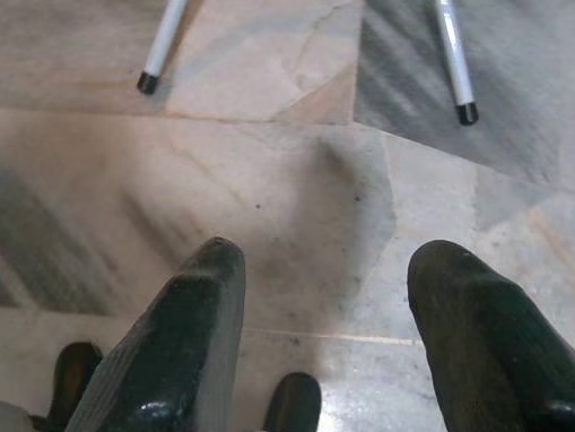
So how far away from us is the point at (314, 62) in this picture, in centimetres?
73.1 cm
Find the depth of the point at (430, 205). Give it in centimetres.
67.0 cm
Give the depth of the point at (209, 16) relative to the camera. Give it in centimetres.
76.5 cm
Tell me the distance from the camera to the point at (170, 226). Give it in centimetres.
68.8 cm
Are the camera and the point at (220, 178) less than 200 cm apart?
Yes
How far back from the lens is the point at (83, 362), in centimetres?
62.4 cm
